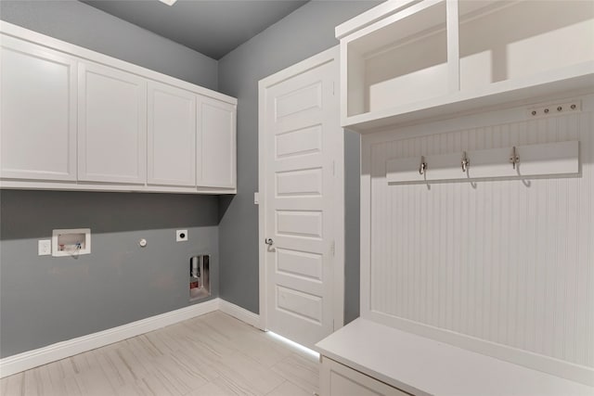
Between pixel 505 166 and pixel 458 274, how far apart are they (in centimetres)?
56

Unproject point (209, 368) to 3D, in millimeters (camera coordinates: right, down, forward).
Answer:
(-662, 1289, 2031)

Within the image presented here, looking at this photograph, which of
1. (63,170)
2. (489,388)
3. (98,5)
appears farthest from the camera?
(98,5)

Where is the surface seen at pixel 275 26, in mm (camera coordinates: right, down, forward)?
(-207, -1633, 2561)

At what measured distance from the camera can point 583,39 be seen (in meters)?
1.06

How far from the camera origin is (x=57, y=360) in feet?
6.94

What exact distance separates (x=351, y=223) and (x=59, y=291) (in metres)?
2.38

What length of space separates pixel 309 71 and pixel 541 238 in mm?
1892

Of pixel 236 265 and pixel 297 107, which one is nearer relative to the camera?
pixel 297 107

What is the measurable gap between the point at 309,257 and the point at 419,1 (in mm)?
1794

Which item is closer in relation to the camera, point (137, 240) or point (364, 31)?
point (364, 31)

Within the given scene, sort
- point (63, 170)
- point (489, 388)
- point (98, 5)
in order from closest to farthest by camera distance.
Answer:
point (489, 388) < point (63, 170) < point (98, 5)

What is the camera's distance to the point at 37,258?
81.6 inches

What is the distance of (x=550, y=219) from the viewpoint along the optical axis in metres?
1.13

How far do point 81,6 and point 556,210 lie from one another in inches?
140

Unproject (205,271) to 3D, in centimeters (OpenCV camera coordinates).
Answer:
(-106, 85, 311)

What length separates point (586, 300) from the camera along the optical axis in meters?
1.06

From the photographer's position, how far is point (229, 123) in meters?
2.89

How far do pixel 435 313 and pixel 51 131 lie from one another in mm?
2678

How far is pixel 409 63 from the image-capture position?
1.53m

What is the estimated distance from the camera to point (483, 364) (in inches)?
46.4

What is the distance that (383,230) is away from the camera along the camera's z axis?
1.63m

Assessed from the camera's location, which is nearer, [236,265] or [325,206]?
[325,206]
